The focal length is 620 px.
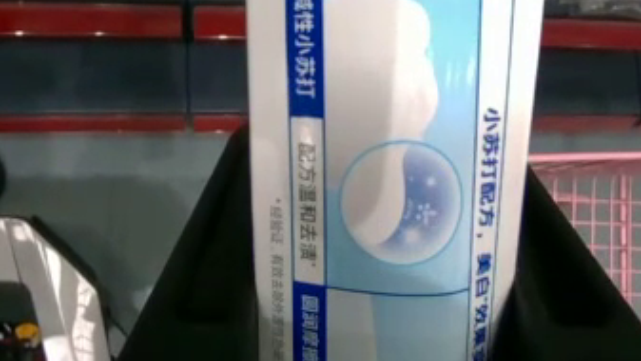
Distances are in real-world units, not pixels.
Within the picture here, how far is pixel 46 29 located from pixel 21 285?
388 millimetres

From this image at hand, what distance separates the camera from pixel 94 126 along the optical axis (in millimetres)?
1057

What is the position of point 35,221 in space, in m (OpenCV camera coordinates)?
(-0.407, 0.058, 0.885)

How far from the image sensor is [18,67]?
1.016 meters

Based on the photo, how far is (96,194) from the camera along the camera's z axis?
3.644 ft

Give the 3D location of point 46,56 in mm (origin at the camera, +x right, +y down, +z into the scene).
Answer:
(-454, -205, 1019)

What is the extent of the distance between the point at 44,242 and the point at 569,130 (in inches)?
38.27

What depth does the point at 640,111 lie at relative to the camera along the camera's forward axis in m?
1.220

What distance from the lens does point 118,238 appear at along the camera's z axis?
112.3cm

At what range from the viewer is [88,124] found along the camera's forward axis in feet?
3.456

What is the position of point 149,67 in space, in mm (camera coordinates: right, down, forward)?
(-291, -190, 1047)

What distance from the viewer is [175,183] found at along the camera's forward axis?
1.133 m

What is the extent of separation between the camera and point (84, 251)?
3.658 ft

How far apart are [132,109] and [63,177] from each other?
185 millimetres

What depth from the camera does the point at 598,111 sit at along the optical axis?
121.0cm

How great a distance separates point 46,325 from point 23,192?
33.0 cm
